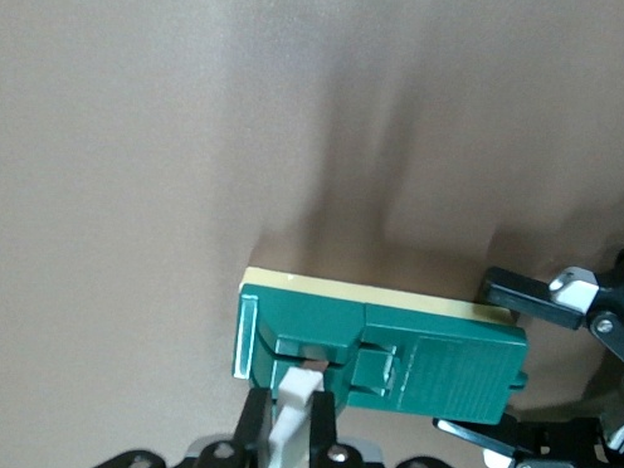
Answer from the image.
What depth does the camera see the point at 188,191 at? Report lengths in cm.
It's about 20 cm away.
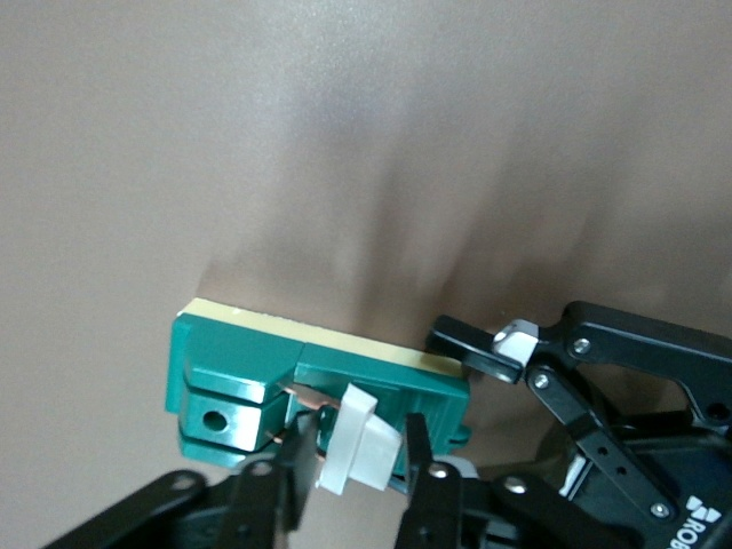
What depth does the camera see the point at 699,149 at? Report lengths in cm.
It's about 16 cm away.
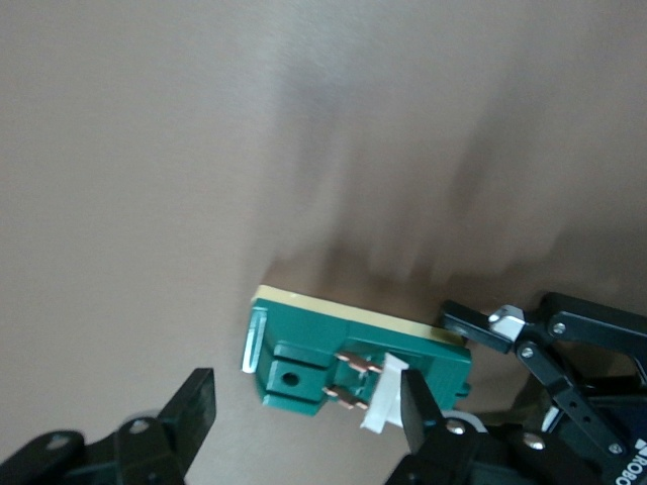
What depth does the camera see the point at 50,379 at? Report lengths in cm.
It's about 26 cm away.
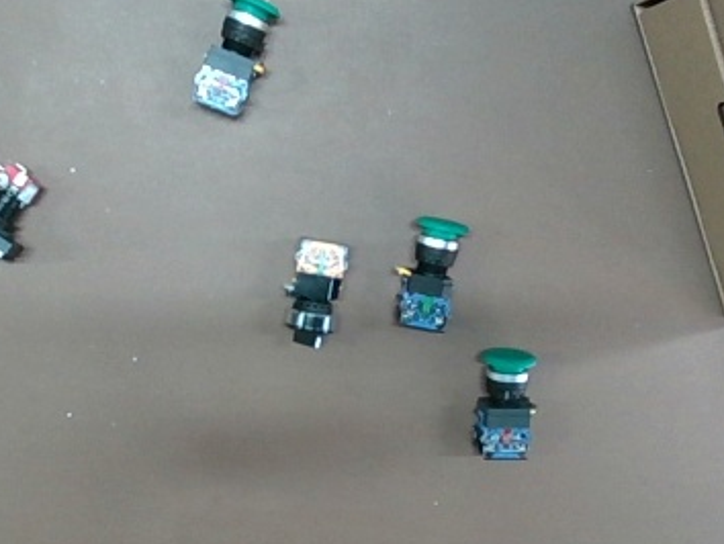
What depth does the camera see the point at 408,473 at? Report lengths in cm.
It's about 62 cm away.
